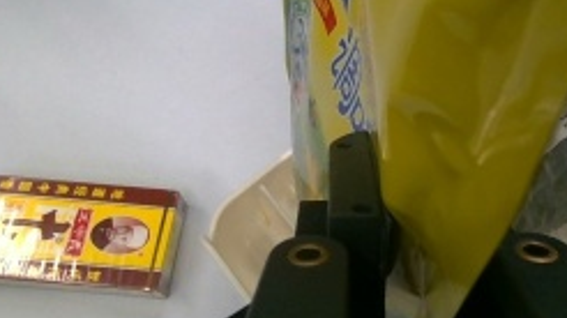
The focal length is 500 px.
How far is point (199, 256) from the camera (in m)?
0.304
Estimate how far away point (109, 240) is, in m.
0.281
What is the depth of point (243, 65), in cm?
36.9
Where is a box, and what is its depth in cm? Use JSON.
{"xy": [47, 233], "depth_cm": 28.0}
